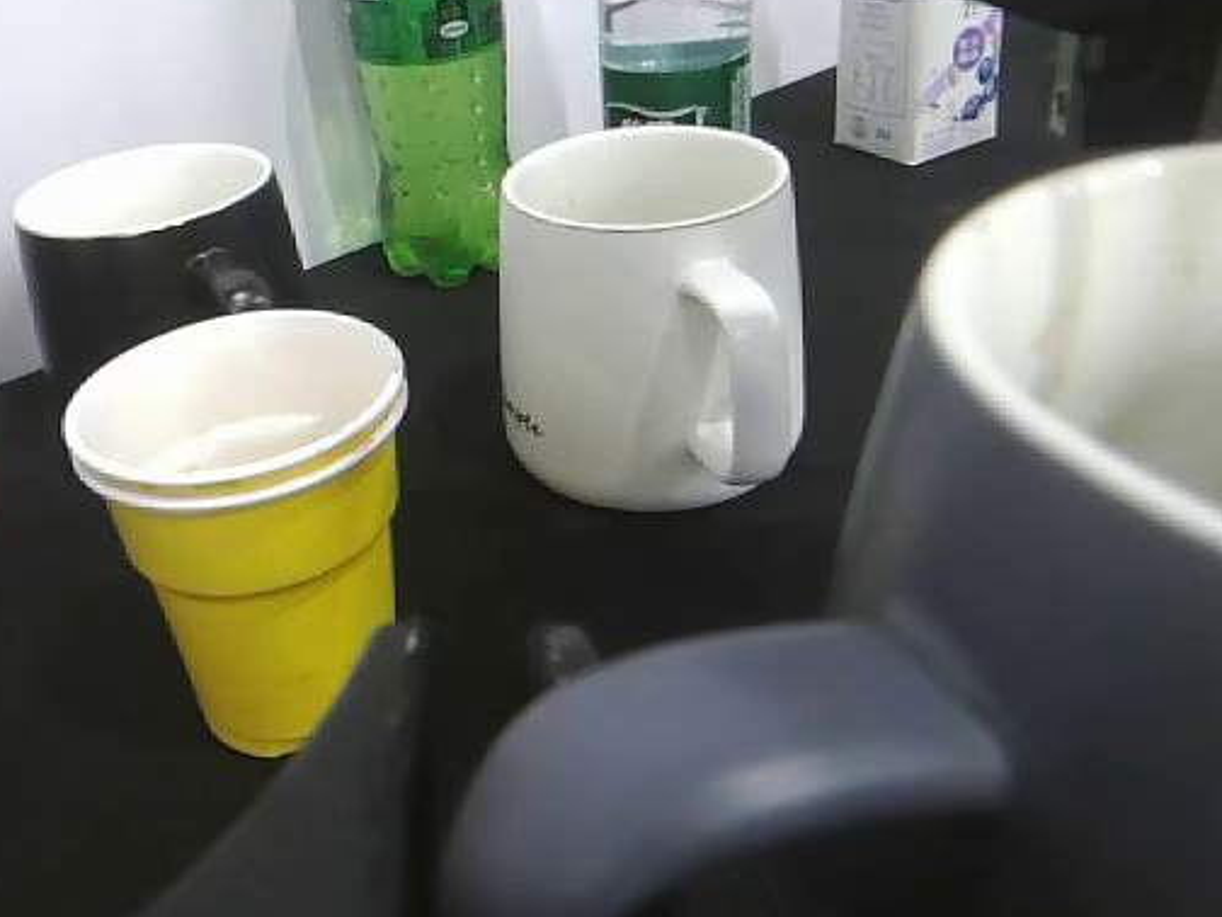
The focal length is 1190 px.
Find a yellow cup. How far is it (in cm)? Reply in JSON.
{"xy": [248, 532], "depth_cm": 23.7}
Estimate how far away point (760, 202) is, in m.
0.311
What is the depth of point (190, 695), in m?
0.292
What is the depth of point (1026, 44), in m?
0.683
